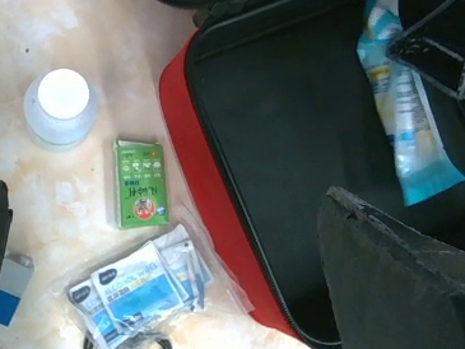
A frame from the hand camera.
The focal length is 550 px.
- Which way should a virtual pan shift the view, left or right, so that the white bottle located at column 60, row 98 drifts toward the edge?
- right
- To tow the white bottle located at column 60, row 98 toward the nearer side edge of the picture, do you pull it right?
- no
